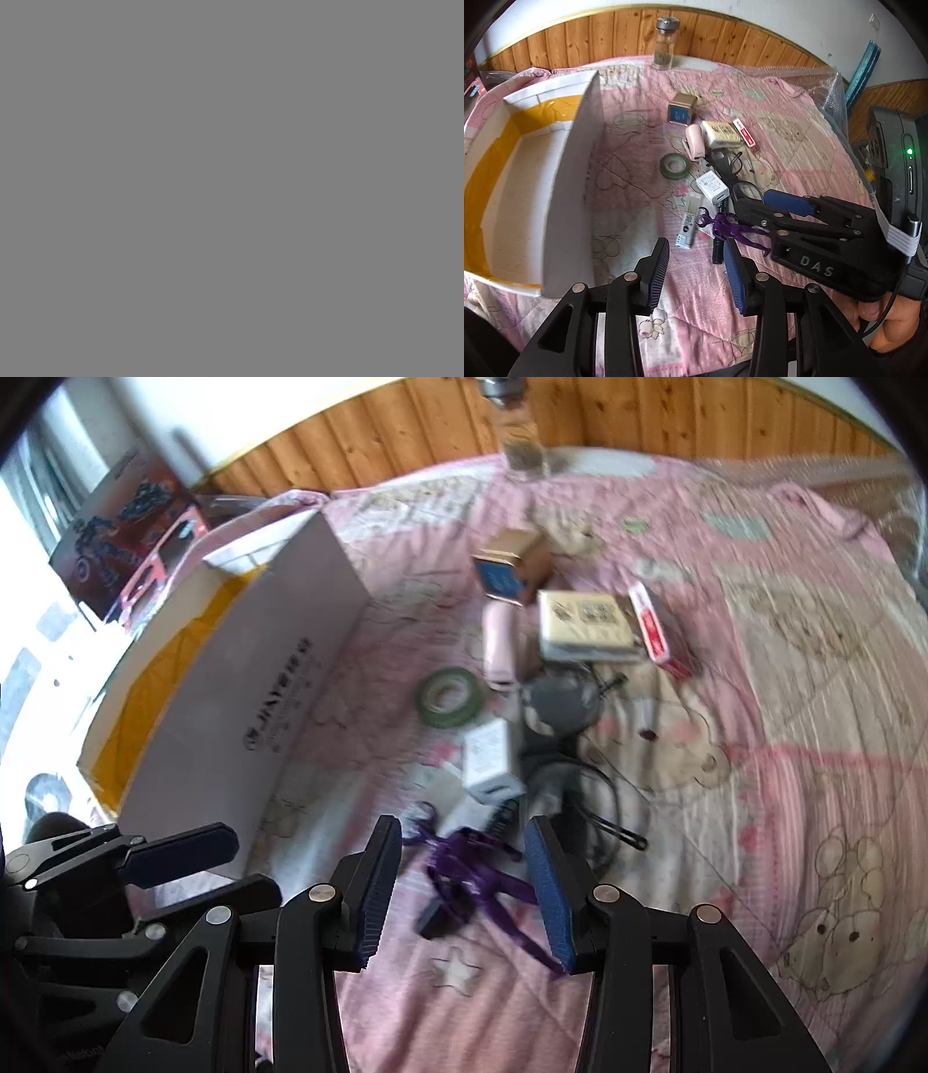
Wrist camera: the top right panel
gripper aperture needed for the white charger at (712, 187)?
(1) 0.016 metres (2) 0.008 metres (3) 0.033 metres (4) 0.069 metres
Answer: (3) 0.033 metres
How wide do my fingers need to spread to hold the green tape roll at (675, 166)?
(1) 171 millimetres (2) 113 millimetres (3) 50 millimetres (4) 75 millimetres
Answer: (3) 50 millimetres
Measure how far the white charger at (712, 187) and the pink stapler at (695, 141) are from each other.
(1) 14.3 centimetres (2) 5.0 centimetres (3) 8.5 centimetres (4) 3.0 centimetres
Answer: (3) 8.5 centimetres
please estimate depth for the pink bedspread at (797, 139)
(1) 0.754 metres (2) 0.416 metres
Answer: (2) 0.416 metres
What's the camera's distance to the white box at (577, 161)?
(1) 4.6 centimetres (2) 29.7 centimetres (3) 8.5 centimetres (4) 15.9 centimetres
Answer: (4) 15.9 centimetres
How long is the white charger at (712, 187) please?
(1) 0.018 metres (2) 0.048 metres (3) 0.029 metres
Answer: (2) 0.048 metres
